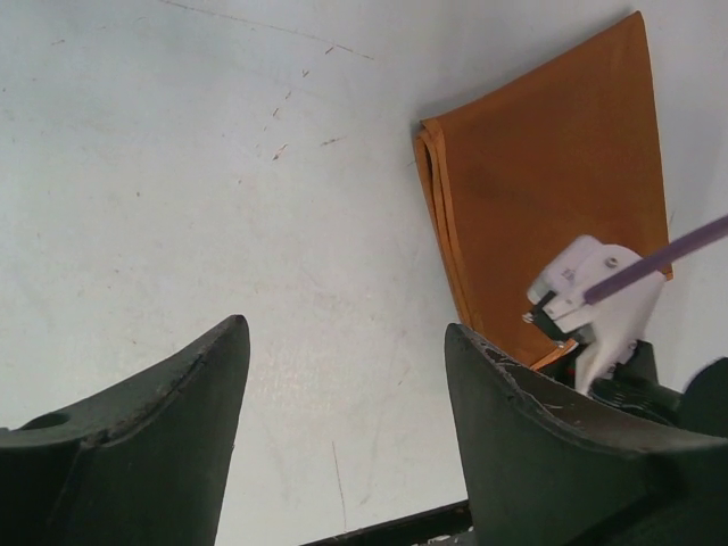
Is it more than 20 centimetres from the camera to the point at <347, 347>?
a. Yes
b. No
a. Yes
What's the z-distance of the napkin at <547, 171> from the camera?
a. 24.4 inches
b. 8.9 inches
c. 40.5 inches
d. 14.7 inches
d. 14.7 inches
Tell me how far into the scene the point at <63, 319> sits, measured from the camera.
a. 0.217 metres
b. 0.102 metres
a. 0.217 metres
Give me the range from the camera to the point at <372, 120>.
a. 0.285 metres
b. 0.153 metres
a. 0.285 metres
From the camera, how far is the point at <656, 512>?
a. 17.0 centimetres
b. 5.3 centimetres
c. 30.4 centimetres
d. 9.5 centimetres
b. 5.3 centimetres
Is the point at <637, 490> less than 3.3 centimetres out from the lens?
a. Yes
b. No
b. No
